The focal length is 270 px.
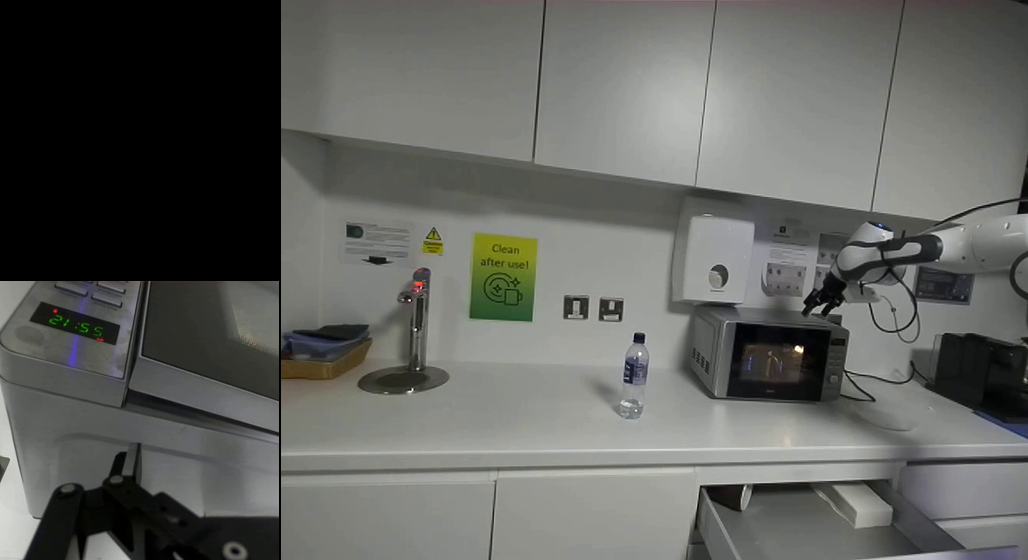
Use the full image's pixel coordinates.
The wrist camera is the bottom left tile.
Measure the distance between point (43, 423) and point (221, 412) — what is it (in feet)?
0.414

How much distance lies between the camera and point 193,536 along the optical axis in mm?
76

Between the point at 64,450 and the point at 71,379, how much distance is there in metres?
0.077

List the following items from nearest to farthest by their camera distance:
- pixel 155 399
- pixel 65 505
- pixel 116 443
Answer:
pixel 65 505, pixel 155 399, pixel 116 443

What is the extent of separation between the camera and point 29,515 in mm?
398

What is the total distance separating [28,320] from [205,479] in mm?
188

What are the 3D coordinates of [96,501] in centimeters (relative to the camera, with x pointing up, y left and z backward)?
(-3.4, 1.8, -11.3)

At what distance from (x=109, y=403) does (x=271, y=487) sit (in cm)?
17.7

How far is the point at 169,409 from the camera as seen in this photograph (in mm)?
186

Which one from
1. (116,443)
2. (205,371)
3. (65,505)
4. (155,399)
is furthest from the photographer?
(116,443)

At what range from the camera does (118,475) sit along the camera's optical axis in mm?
119

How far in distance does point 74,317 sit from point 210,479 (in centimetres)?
17.3

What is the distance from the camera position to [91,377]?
0.161m

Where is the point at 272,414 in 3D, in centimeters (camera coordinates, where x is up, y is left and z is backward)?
(0.4, -9.1, -17.6)

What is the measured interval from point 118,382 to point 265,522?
112 millimetres

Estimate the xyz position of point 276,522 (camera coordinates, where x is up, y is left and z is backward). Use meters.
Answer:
(-0.032, -0.043, -0.081)

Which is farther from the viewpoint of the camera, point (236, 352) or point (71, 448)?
point (71, 448)

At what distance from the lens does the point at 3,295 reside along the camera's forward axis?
39.8cm

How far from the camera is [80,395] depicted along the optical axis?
0.172 m

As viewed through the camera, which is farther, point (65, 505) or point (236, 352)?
point (236, 352)

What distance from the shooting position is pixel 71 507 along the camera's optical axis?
0.324ft

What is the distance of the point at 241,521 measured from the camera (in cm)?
8.3

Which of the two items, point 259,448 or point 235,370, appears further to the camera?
point 259,448
